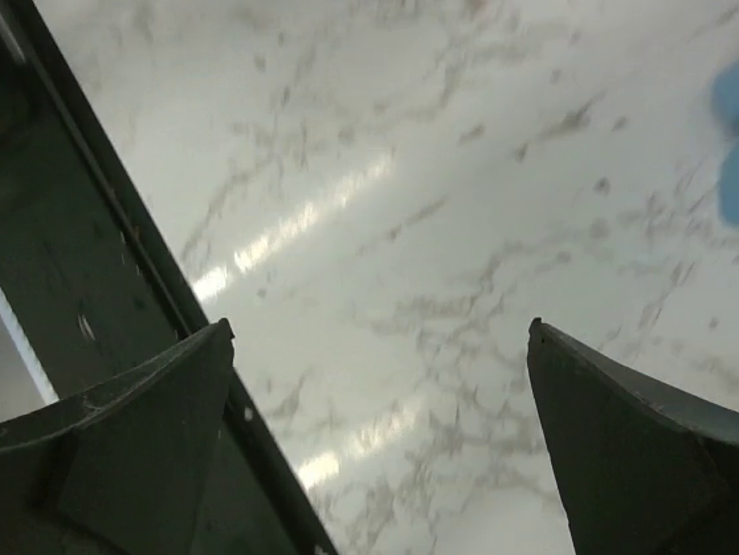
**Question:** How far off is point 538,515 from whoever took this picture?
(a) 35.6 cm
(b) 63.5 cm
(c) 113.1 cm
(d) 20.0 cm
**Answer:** a

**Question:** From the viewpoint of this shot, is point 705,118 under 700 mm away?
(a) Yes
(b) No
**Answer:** a

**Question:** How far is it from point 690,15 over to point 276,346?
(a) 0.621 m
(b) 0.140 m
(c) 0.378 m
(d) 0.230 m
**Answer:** c

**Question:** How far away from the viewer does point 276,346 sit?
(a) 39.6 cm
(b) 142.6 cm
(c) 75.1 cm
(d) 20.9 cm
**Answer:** a

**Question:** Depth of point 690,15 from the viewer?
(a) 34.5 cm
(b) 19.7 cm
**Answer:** a

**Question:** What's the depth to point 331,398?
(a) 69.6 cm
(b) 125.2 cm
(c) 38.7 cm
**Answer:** c

